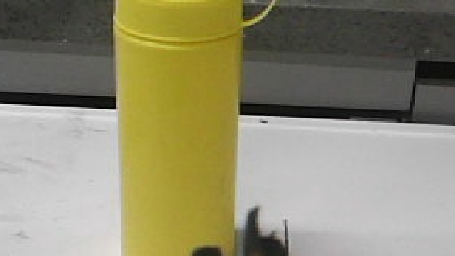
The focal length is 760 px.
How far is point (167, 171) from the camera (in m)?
0.371
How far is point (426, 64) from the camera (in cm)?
58.8
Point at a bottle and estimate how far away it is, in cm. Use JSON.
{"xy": [177, 10], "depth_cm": 33.8}
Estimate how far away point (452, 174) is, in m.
0.531
